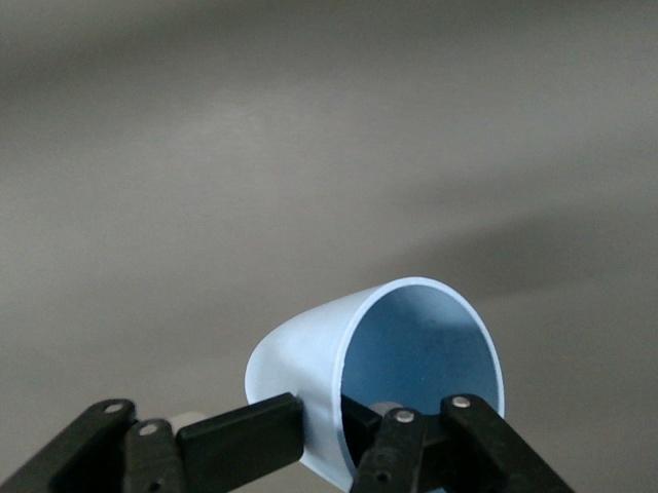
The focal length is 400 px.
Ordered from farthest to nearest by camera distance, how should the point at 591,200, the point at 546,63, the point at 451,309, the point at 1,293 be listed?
1. the point at 1,293
2. the point at 591,200
3. the point at 546,63
4. the point at 451,309

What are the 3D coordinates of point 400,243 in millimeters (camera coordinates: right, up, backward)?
(75, 8, -442)

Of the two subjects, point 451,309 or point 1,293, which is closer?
point 451,309

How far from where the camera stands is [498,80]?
389 mm

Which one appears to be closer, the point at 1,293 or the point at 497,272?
the point at 497,272

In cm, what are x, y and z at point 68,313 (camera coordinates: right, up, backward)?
(-34.0, -8.1, -50.9)

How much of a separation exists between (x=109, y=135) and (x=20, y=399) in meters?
0.40

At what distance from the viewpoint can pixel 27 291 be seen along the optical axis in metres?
0.51

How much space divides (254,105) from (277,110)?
2.5cm

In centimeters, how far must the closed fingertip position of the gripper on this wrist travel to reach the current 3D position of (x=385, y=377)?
5.3

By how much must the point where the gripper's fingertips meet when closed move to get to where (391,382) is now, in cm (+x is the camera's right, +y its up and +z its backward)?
(4.0, -0.4, -3.5)

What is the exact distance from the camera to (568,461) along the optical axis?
19.34 inches

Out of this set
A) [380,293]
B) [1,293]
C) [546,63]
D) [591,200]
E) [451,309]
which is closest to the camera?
[380,293]

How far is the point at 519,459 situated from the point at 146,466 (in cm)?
8.7

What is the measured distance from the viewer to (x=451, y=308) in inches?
6.63

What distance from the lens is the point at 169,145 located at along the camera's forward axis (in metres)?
0.44

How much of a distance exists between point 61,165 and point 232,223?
0.21 m

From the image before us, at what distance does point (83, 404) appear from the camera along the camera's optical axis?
0.54 meters

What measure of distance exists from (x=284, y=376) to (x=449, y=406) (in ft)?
0.21

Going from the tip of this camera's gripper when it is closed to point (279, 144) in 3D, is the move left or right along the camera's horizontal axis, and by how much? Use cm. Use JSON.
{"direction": "left", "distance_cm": 4.6}

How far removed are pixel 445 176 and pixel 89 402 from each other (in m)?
0.55

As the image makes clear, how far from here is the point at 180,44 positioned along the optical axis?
1.346 feet

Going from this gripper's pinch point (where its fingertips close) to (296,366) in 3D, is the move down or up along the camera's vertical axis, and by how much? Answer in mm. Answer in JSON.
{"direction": "up", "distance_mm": 21}

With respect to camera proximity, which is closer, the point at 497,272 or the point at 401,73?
the point at 401,73

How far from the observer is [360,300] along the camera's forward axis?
14.3 centimetres

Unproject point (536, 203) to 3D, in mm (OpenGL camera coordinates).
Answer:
(214, 49, -416)

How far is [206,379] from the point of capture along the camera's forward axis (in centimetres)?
51.3
